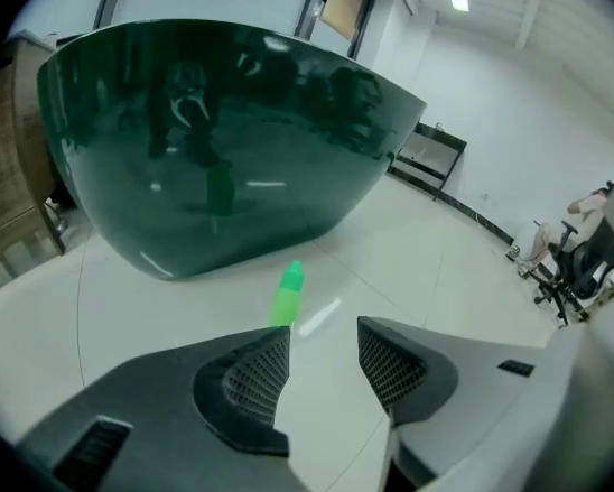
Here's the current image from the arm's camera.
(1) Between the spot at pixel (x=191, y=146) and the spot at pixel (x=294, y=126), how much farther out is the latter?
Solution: About 2.3 in.
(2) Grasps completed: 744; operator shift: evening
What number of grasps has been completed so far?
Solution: So far, 744 grasps have been completed.
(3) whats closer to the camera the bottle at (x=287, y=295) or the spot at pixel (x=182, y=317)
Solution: The bottle at (x=287, y=295).
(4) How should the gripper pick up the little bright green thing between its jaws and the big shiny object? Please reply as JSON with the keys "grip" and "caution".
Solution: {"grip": "close the two jaws gently around the middle of its body", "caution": "avoid bumping the large glossy object just behind it"}
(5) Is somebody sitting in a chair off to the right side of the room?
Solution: Yes, someone is.
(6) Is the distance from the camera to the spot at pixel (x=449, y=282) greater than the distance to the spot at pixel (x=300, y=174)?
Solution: Yes.
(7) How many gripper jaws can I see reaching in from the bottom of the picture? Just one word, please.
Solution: Two
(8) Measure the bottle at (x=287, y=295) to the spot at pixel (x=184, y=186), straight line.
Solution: About 9.1 in.
